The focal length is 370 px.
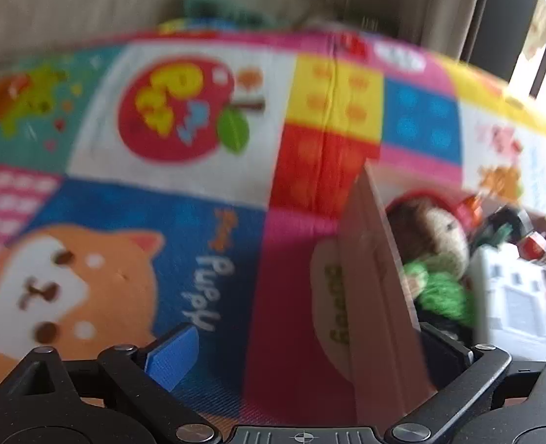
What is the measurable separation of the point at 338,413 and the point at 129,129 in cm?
30.1

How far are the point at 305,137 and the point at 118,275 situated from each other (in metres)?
0.213

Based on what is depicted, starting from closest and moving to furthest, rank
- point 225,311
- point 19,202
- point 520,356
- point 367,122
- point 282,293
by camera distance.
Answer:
point 520,356, point 225,311, point 282,293, point 19,202, point 367,122

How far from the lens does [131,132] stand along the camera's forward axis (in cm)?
32.8

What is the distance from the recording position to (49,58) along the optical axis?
14.57 inches

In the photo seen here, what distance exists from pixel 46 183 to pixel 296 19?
808mm

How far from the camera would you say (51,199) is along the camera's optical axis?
281 millimetres

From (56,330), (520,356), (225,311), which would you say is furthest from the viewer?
(225,311)

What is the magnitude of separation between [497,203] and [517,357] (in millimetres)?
169

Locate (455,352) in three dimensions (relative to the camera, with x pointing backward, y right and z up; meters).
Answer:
(-0.098, 0.056, -0.040)

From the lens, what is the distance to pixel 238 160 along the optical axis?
0.332 m

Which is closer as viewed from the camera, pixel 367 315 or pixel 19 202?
pixel 367 315

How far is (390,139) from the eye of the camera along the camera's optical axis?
35.7 centimetres

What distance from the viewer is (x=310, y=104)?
35.5cm

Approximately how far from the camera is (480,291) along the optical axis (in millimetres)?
168

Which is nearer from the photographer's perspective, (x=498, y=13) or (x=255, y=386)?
(x=255, y=386)

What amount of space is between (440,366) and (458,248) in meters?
0.111

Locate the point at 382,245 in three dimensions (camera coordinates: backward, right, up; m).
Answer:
(-0.194, 0.059, -0.012)

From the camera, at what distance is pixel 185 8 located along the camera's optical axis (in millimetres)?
814

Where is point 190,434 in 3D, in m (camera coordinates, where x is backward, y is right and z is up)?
(-0.060, -0.016, -0.040)

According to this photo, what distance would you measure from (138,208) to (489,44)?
3.172 feet

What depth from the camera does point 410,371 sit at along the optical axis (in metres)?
0.121

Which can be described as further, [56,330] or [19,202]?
[19,202]
